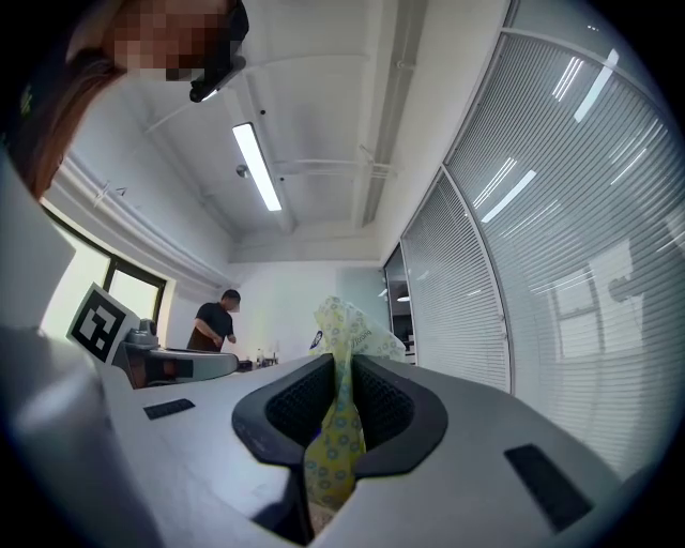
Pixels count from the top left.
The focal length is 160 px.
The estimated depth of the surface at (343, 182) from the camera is 2551 mm.
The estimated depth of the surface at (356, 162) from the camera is 1889 mm.
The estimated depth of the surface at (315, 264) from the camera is 2912 mm.
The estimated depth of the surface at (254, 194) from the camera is 2399 mm.
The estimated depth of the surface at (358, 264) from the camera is 2929 mm.
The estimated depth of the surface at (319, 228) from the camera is 3370 mm.
